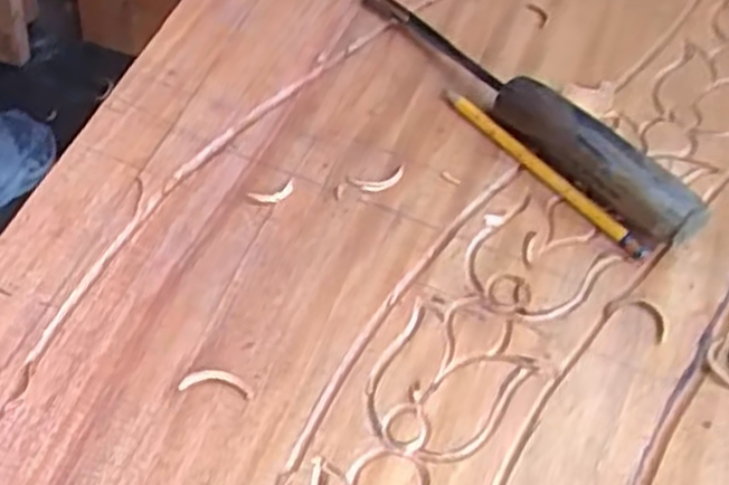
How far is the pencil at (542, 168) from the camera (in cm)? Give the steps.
Opposite edges: (448, 93), (644, 256)
Real size parallel to the image plane ≈ 14.3 cm
Size in pixels = √((644 - 448)² + (256 - 93)²) = 255 px
Focal length ≈ 850 px
Depth = focal length · real size / size in pixels = 850 · 14.3 / 255 = 47.7 cm
